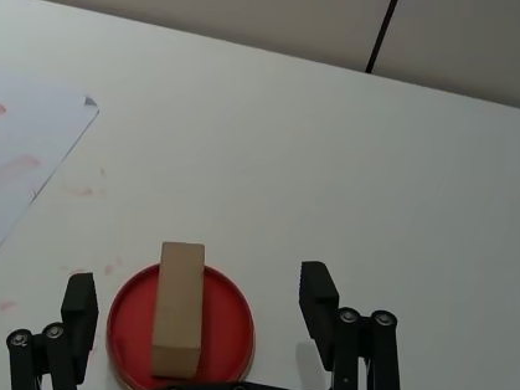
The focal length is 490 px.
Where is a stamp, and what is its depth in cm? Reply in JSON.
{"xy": [179, 309], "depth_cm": 19.2}
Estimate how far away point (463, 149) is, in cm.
33.0
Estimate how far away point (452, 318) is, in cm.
23.9
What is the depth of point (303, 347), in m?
0.22
